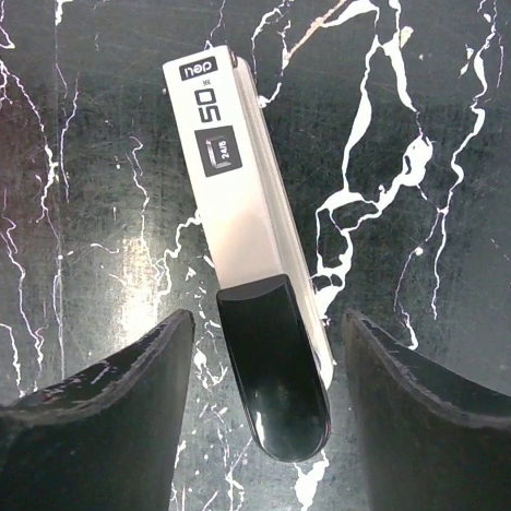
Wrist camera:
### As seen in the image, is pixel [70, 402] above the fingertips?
no

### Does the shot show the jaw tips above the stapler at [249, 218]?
no

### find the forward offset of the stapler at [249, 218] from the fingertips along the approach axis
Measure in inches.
0.9

